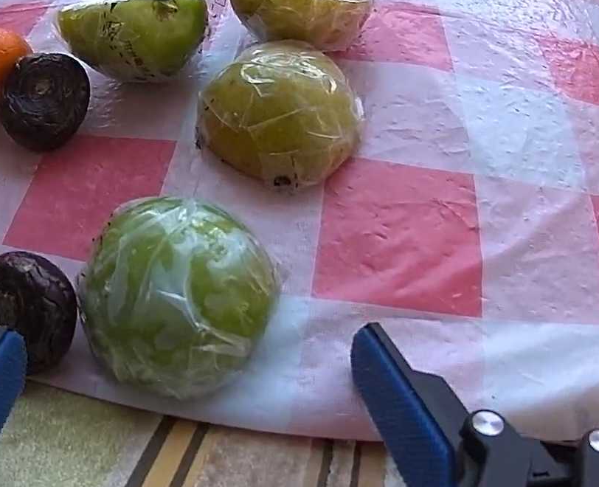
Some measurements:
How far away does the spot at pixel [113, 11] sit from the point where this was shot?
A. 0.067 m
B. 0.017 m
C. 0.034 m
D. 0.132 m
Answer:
D
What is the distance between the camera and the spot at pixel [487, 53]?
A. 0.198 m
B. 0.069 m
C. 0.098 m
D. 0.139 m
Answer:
A
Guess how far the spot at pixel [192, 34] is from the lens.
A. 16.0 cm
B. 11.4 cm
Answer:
A
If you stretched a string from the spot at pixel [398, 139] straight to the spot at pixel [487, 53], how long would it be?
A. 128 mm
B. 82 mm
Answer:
B
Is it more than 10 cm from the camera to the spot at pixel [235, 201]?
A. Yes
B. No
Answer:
A
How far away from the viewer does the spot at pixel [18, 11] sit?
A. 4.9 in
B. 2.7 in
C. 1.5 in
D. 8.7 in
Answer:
D
